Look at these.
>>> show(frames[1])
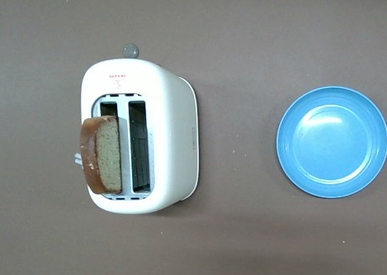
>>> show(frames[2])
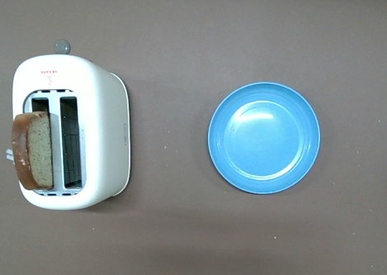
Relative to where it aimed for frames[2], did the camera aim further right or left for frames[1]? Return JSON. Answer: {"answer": "left"}
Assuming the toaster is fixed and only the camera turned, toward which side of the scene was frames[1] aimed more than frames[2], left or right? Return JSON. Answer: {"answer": "left"}
